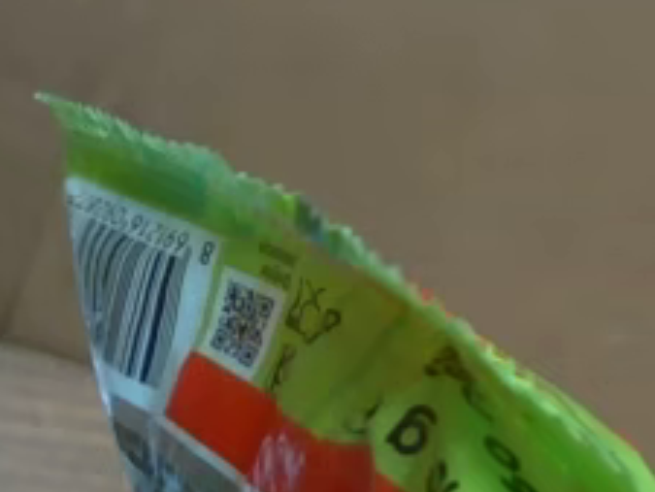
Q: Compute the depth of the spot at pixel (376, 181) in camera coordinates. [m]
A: 0.292
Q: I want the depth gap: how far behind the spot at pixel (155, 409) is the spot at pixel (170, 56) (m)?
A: 0.149
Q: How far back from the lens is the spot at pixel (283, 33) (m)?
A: 0.253
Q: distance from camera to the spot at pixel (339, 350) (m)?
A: 0.097
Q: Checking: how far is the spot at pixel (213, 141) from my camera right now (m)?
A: 0.285
